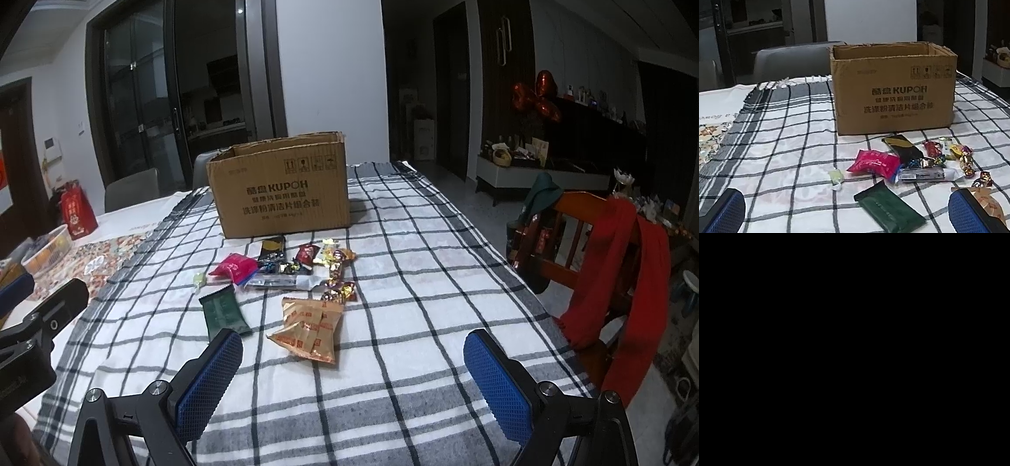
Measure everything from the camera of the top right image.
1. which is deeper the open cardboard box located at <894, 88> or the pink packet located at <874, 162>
The open cardboard box.
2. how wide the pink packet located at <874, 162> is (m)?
0.038m.
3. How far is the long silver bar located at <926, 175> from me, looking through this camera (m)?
0.343m.
